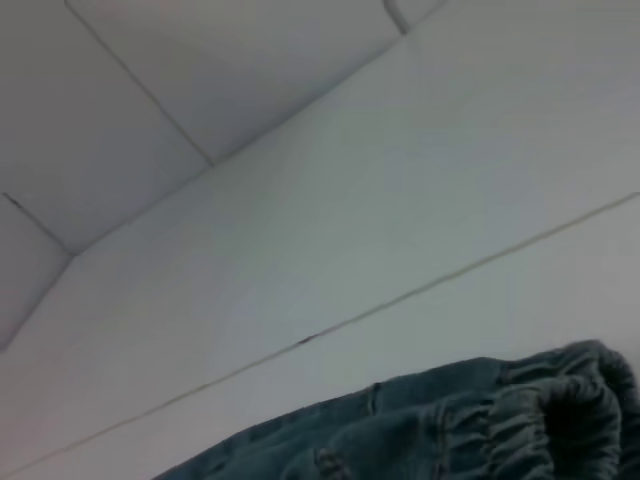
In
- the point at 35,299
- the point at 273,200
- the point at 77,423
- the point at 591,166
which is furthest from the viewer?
the point at 35,299

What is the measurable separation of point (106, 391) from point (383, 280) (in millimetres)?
342

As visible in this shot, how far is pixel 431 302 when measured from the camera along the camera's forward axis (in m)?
0.385

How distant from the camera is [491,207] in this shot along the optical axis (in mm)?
423

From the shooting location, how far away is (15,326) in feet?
3.457

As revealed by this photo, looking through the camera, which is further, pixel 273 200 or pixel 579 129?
pixel 273 200

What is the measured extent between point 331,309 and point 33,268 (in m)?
0.854

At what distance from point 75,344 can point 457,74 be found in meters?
0.583

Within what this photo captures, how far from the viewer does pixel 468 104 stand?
57.0 centimetres

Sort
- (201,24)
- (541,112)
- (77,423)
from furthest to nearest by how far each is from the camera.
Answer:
(201,24), (77,423), (541,112)

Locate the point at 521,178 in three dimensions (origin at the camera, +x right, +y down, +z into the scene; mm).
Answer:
(137, -44, 425)

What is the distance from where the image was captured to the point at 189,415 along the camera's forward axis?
47.9 cm

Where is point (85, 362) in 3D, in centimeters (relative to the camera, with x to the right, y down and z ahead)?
(-28.5, 14.3, 72.5)

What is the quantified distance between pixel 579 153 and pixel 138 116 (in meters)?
0.770

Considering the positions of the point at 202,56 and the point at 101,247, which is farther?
the point at 101,247

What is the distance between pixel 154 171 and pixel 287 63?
1.046 feet

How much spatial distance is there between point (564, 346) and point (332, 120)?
56.9cm

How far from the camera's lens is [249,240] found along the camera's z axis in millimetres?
679

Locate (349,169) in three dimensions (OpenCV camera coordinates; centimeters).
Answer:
(2.5, -7.7, 64.4)

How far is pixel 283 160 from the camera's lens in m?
0.817

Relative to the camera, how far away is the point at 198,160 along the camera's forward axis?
103.2cm

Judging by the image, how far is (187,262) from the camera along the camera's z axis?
0.758 metres
